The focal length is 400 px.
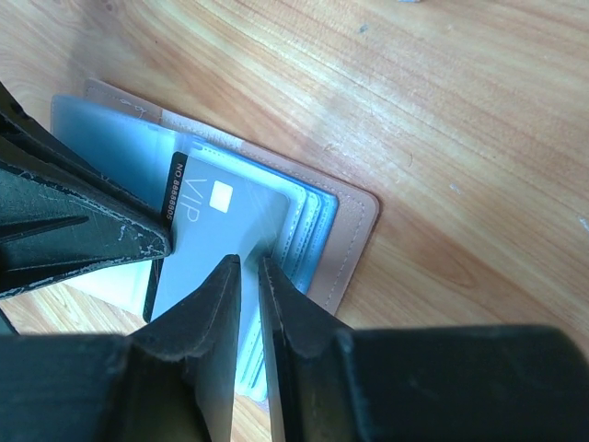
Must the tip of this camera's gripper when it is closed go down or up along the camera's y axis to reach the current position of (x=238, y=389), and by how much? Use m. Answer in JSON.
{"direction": "down", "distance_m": 0.057}

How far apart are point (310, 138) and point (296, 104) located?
0.013 m

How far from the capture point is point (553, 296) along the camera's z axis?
4.64 inches

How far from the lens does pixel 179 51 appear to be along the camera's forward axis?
162 millimetres

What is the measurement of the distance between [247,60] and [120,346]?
0.136 metres

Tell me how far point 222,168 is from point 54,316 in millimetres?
201

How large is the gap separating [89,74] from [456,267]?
0.191 metres

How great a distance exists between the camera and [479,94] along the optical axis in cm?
11.6

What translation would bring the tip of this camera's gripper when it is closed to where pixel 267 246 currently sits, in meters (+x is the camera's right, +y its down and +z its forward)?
(0.010, -0.007, 0.004)

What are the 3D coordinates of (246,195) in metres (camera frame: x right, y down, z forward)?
(-0.019, -0.010, 0.151)

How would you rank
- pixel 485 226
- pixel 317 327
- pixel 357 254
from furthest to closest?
1. pixel 357 254
2. pixel 485 226
3. pixel 317 327

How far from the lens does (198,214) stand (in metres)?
0.161

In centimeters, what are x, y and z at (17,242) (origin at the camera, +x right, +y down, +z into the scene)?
(-11.0, 0.9, 14.6)

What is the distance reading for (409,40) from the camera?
0.121 metres

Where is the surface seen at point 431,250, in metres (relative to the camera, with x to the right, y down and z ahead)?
(0.043, 0.009, 0.131)

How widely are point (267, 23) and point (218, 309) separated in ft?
0.344

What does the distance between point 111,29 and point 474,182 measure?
17.1cm

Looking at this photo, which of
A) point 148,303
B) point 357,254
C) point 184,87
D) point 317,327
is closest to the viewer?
point 317,327

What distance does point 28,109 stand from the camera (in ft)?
0.745

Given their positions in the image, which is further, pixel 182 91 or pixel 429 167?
pixel 182 91

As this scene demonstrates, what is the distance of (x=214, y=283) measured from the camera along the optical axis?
109 mm

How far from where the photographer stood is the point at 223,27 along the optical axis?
150 mm

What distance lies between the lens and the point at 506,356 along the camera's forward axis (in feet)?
0.113

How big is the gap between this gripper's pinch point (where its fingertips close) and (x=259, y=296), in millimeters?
14

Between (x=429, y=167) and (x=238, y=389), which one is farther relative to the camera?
(x=238, y=389)

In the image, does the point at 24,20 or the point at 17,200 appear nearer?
the point at 17,200

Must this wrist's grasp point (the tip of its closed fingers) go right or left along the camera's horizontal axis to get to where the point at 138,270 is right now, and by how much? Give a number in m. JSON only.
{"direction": "left", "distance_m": 0.056}
